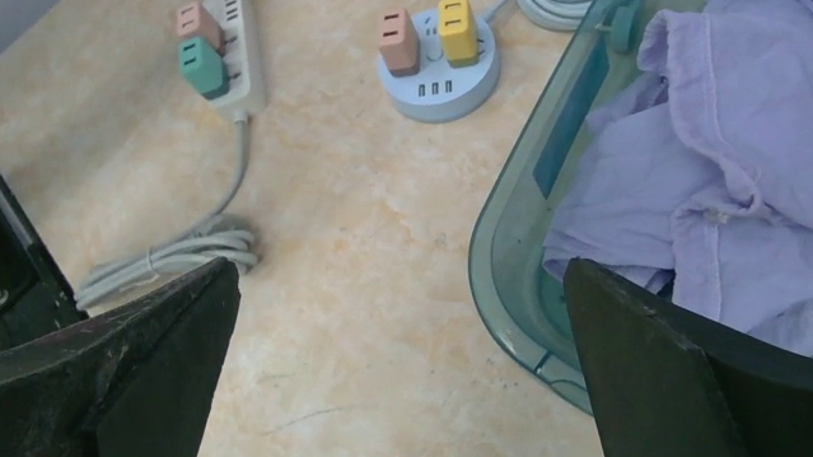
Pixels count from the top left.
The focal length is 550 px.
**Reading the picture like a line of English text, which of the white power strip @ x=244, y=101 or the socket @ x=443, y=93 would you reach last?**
the socket

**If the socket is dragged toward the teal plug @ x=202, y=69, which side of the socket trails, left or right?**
right

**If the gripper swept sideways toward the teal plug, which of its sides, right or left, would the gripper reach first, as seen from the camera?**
right

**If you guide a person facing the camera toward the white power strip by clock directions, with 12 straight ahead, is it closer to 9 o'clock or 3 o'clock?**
3 o'clock

